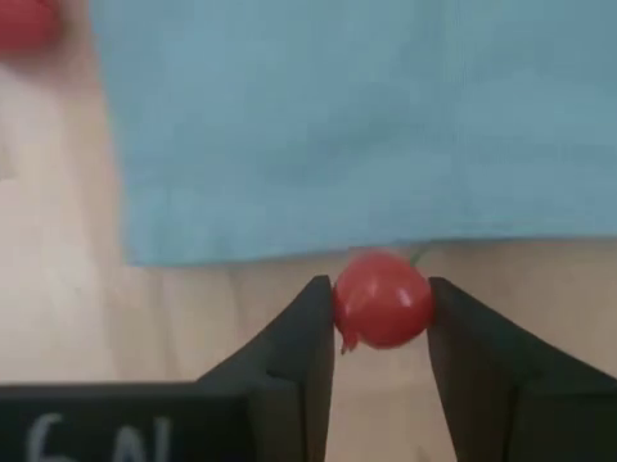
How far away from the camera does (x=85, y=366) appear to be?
0.522 ft

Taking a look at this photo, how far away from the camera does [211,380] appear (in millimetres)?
59

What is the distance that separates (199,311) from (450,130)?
100mm

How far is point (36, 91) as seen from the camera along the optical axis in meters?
0.150

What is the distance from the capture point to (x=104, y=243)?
0.150m

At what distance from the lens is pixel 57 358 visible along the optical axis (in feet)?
0.531

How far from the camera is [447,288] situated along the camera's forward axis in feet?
0.315

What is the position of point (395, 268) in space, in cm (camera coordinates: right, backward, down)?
(2.1, -10.0, 0.9)

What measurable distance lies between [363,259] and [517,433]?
0.179ft

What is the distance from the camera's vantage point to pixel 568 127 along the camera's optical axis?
0.109 metres

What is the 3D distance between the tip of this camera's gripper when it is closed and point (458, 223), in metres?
0.033

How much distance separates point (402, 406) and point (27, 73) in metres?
0.168

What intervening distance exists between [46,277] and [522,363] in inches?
6.28

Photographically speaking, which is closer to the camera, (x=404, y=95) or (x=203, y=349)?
(x=404, y=95)

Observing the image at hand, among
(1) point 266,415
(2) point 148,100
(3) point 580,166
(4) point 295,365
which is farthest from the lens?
(2) point 148,100

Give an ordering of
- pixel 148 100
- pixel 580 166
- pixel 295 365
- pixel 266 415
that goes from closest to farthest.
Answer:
pixel 266 415, pixel 295 365, pixel 580 166, pixel 148 100

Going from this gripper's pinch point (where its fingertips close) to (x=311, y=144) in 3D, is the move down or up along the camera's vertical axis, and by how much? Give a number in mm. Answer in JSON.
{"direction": "up", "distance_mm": 44}

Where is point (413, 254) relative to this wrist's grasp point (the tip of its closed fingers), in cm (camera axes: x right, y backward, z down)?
(1.1, -1.7, -1.1)

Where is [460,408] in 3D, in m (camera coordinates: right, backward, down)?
(0.030, -0.081, 0.036)

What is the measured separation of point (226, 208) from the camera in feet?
0.439

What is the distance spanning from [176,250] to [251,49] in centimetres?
6.7

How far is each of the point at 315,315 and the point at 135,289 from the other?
92mm

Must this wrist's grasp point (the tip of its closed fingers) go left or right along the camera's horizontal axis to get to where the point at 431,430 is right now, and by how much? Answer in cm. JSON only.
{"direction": "right", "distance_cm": 1.9}

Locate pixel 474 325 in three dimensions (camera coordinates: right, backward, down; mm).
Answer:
(31, -75, 18)

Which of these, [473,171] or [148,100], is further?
[148,100]

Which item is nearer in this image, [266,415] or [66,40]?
[266,415]

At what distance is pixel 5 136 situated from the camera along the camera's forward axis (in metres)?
0.156
